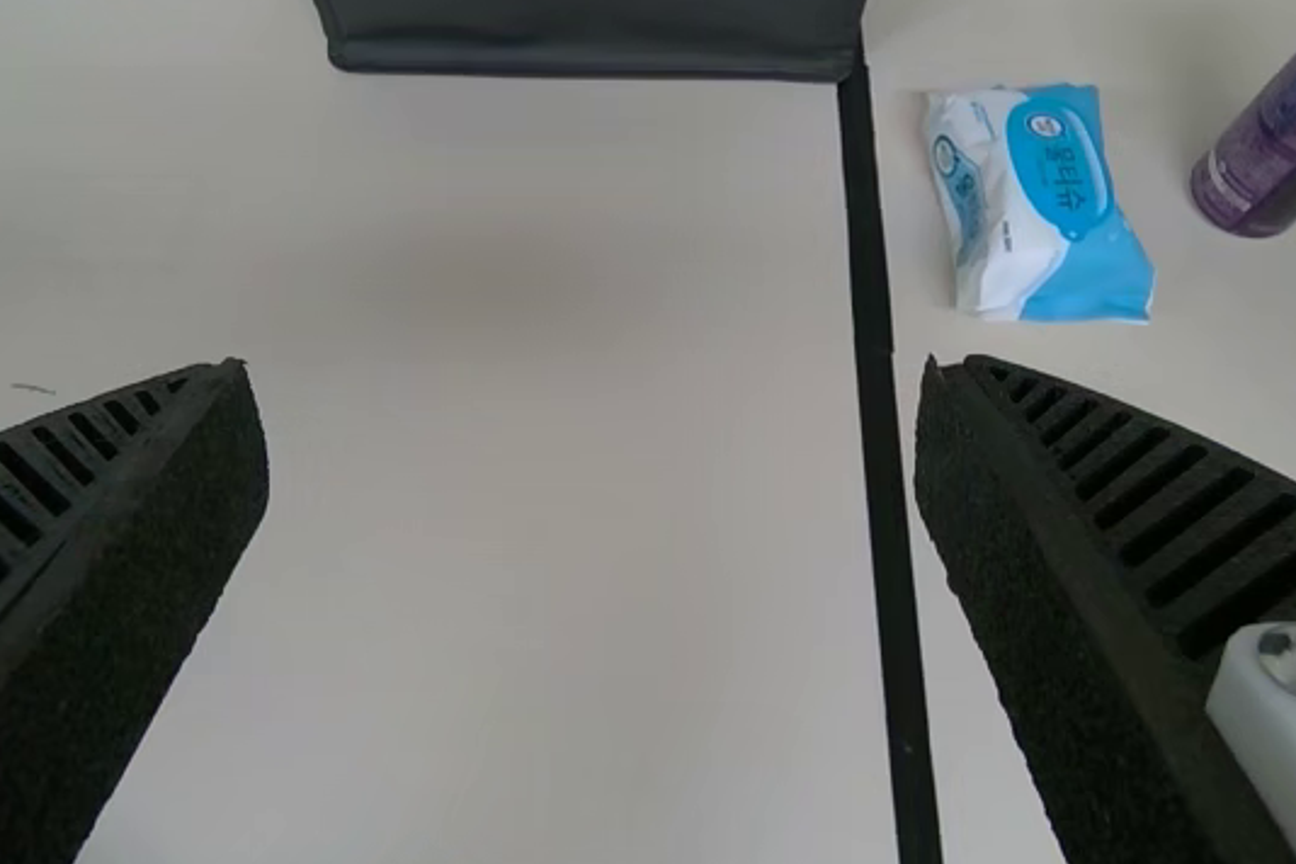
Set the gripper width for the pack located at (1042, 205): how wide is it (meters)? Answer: ~0.081m
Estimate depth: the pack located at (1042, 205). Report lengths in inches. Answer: ~17.4in
